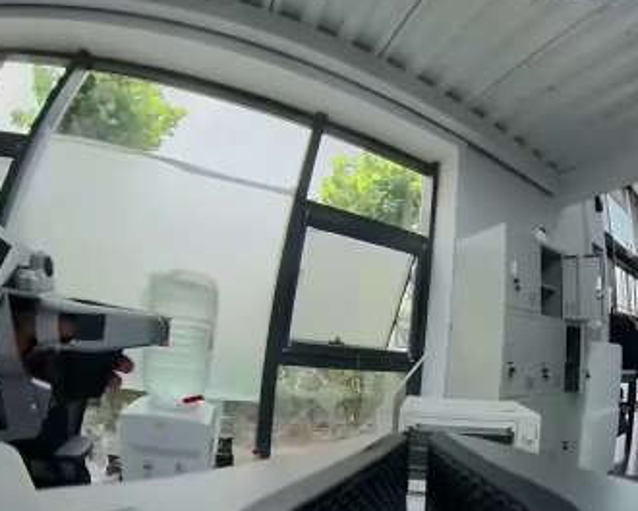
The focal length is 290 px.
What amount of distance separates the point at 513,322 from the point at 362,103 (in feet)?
4.999

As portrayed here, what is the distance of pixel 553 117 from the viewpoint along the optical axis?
5.101 feet

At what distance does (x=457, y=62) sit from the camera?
1.522 meters

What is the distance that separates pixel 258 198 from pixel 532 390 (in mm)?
1822

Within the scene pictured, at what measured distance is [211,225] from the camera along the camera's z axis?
1.671 meters

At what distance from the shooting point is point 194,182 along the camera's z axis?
170.1cm

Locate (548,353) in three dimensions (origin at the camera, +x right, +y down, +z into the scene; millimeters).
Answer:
(1171, 505, 1158)

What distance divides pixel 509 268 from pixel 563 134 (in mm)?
1407

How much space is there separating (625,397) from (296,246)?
3.144m

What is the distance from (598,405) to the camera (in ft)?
3.684

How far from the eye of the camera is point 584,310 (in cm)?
116.2

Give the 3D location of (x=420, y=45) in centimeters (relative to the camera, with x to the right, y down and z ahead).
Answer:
(51.0, -126.4, 150.3)

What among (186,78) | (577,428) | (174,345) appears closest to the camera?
(174,345)

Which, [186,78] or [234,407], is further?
[186,78]

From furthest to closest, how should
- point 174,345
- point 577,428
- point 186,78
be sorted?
1. point 186,78
2. point 577,428
3. point 174,345

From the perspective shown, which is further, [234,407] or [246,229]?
[246,229]

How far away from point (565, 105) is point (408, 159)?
3.873 feet

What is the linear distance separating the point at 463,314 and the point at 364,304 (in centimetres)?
67.7

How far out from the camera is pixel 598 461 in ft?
3.398

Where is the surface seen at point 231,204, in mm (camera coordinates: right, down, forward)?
(-498, -287, 1721)

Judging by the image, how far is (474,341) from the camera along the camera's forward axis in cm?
128.2

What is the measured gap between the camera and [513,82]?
147.0 cm
